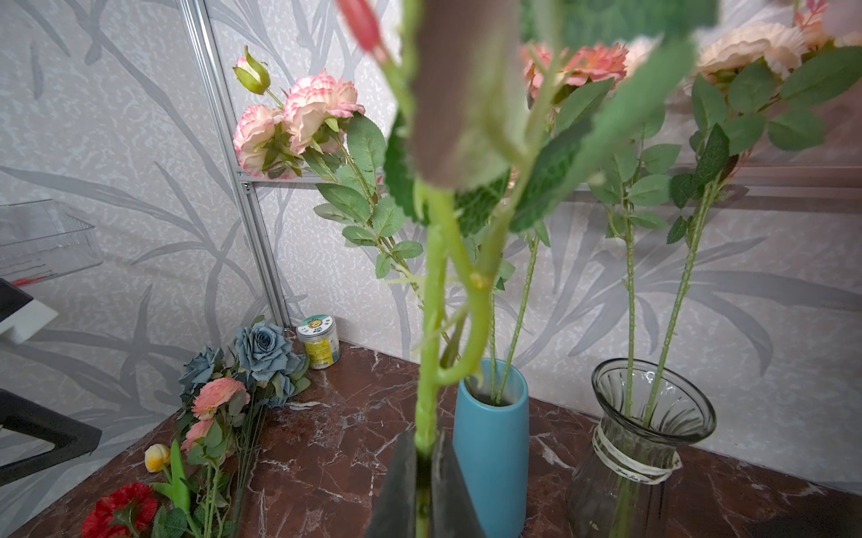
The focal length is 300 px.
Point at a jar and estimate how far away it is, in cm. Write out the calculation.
Position in the image: (315, 333)
Opposite edges: (304, 345), (337, 337)
Size in pixels = √((337 - 304)² + (345 - 337)²) = 34 px
Physical size ≈ 7.0 cm
Depth = focal length · physical size / size in pixels = 300 · 7.0 / 34 = 61.8 cm
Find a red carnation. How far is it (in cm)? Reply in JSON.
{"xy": [130, 494], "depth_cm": 41.5}
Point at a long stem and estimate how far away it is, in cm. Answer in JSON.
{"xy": [714, 187], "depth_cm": 30.5}
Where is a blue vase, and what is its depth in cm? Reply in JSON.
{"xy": [492, 430], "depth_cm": 30.1}
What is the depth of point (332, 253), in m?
0.70
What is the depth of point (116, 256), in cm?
54.7
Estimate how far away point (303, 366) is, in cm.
62.2
